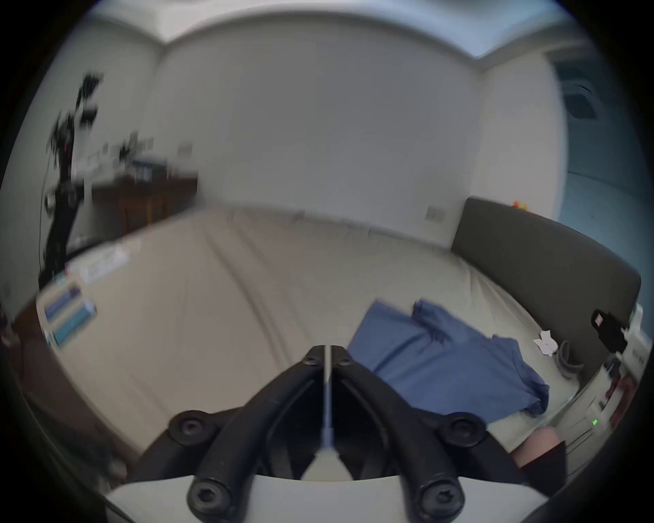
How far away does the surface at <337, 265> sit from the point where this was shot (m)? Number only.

0.717

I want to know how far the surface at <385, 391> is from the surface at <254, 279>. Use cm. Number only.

51.4

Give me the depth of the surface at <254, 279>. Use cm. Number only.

52.5

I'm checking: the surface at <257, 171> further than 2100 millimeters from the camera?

Nope

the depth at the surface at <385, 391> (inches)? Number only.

2.5

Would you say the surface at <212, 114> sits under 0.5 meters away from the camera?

Nope

